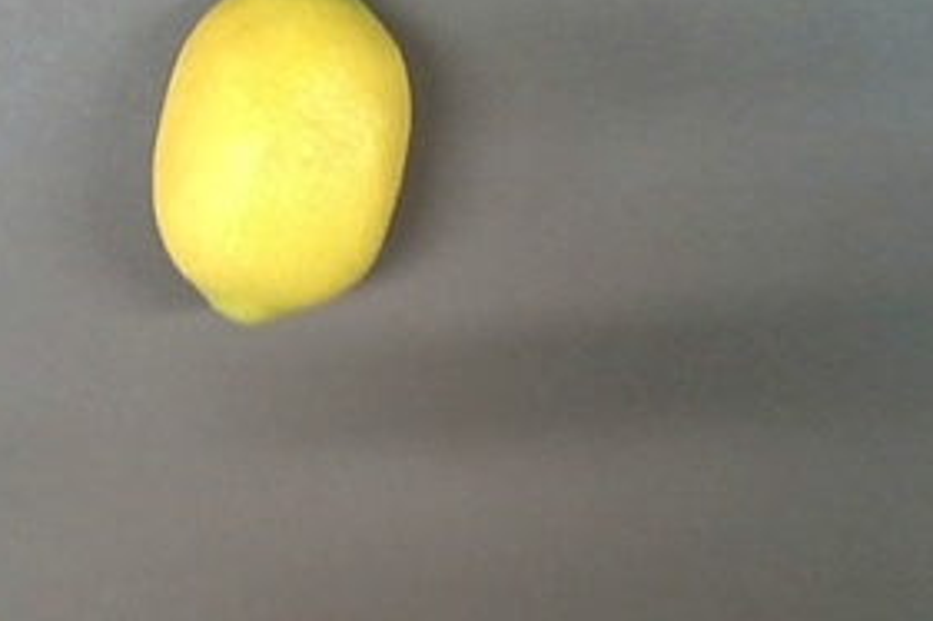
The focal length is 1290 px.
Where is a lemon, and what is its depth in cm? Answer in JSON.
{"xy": [280, 157], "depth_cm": 30.3}
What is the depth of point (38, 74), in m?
0.354
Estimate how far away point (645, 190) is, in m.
0.356
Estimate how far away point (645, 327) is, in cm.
36.4
